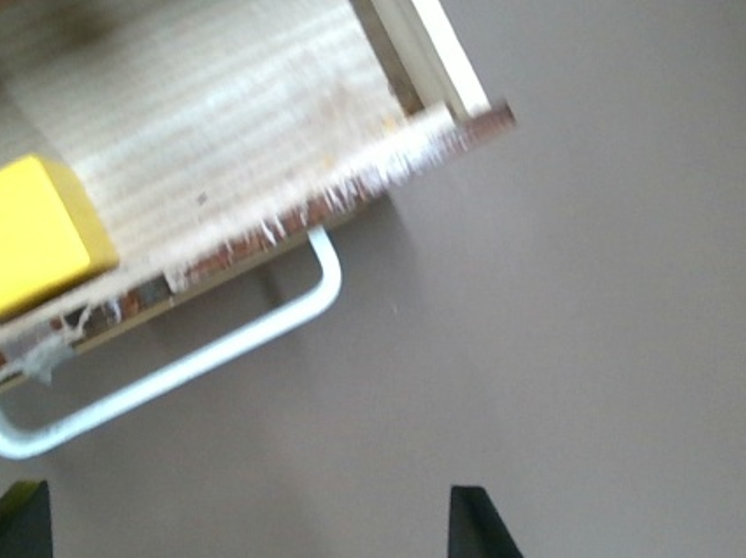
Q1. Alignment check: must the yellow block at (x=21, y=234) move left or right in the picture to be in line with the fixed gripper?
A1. Right

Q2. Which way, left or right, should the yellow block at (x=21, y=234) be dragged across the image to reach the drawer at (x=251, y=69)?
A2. Right

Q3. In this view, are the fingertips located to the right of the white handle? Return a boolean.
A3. True

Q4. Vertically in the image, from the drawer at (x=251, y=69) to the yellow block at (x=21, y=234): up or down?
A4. Down

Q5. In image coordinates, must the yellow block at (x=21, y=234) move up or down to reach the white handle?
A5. Down

